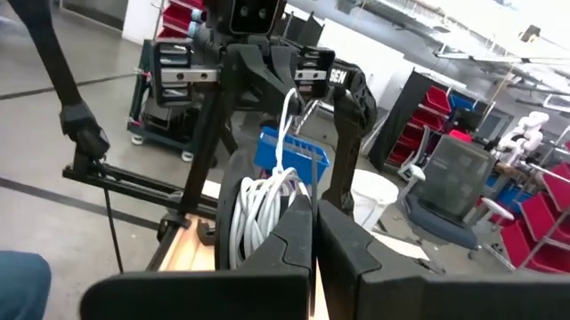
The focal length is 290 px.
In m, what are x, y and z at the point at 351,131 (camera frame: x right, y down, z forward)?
(0.131, -0.062, 0.581)

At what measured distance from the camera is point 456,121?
14.011 feet

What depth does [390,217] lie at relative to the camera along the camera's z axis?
9.343ft

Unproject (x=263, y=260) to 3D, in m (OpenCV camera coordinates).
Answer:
(-0.005, 0.021, 0.061)

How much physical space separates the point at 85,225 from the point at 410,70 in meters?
4.891

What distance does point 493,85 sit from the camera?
196.65 inches

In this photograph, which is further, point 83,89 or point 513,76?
point 513,76

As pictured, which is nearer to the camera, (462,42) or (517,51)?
(517,51)

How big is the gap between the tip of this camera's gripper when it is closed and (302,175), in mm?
2034

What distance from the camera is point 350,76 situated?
521 millimetres

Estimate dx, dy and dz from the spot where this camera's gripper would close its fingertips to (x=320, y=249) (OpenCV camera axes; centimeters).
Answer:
(0.0, 0.8, -2.1)

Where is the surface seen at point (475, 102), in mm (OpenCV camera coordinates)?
(3077, -963, 4658)

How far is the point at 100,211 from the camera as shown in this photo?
160.4 centimetres

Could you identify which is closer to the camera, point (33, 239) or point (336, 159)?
point (336, 159)

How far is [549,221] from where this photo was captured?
2.491 m

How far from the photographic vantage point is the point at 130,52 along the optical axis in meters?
5.141

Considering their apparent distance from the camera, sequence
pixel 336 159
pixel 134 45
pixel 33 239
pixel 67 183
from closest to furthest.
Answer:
1. pixel 336 159
2. pixel 33 239
3. pixel 67 183
4. pixel 134 45

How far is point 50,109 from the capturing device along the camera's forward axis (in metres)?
2.418

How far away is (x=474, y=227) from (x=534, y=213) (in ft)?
2.733

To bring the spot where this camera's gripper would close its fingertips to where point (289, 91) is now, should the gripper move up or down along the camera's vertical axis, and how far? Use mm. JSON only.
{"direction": "up", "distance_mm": 75}

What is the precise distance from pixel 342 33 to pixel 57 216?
4.378m

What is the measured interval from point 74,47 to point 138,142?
3037 millimetres

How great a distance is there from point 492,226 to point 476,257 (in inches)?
14.38

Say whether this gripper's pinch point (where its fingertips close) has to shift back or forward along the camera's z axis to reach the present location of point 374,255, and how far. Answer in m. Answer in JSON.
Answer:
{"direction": "back", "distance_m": 0.046}

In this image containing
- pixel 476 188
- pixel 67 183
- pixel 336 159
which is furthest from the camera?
pixel 476 188

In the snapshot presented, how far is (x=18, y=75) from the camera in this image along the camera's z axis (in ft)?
9.091

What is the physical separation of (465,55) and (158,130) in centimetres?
502.2
